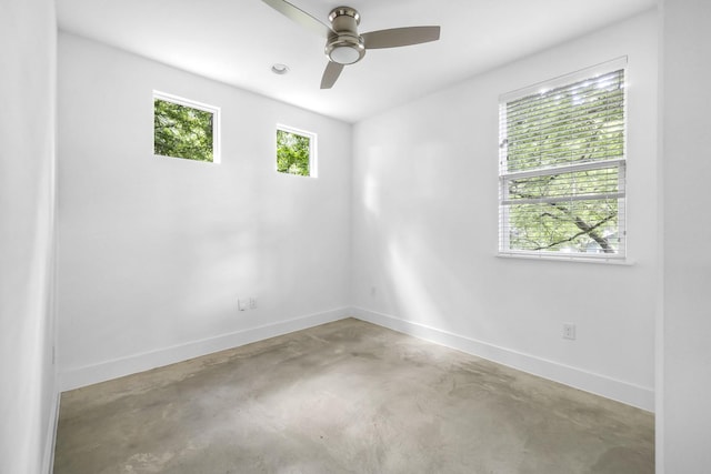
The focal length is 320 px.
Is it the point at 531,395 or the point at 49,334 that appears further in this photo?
the point at 531,395

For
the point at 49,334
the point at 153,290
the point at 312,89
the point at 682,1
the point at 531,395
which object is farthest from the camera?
the point at 312,89

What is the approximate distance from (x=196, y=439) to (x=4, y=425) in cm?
145

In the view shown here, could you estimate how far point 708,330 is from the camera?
46.4 inches

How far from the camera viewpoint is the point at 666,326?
127 cm

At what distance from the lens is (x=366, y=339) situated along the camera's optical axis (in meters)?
3.60

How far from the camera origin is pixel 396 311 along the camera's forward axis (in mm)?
3934

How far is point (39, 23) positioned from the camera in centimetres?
130

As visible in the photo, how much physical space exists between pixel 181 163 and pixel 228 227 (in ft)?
2.41

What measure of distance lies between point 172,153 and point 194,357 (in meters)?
1.96

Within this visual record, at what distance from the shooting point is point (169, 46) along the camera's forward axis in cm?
257

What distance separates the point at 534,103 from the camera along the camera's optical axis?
9.09 feet

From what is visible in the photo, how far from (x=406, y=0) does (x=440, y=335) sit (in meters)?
3.01

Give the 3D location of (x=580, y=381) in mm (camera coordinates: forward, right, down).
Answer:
(2475, 1753, 1126)

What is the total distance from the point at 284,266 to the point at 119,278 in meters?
1.61

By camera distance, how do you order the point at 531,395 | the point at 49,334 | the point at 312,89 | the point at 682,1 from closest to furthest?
the point at 682,1, the point at 49,334, the point at 531,395, the point at 312,89

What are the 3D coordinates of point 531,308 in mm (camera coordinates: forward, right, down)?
(2771, 1537, 621)

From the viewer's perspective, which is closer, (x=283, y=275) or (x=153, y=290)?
(x=153, y=290)

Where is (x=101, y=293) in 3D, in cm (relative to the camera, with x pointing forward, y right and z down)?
(257, -206, 46)

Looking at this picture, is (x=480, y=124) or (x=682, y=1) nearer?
(x=682, y=1)

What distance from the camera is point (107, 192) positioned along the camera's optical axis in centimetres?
260

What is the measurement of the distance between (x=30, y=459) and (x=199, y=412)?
1185 millimetres

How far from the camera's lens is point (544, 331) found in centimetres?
269
